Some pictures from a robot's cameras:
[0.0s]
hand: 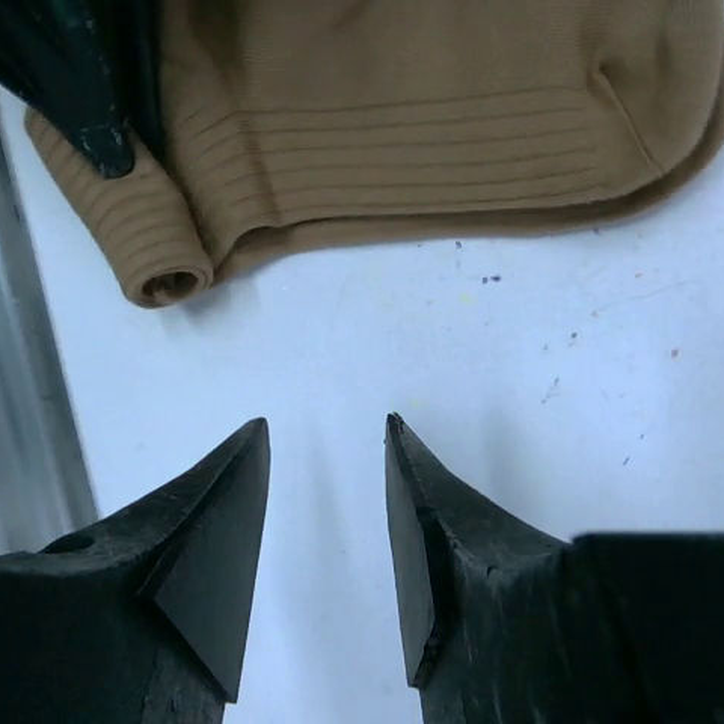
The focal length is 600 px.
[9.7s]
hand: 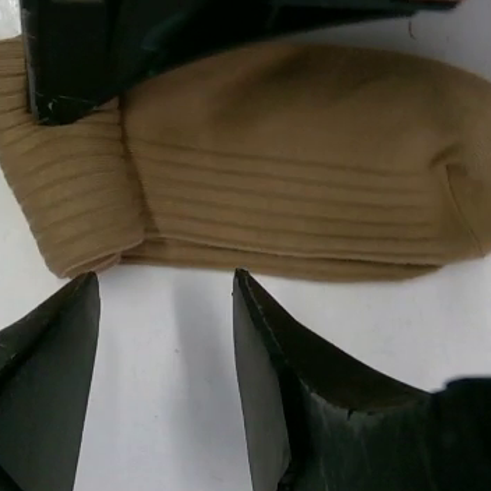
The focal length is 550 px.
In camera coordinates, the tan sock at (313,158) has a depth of 0.194 m.
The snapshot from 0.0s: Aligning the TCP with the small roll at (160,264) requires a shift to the left.
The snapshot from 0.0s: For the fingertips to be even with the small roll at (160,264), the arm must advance 0.065 m.
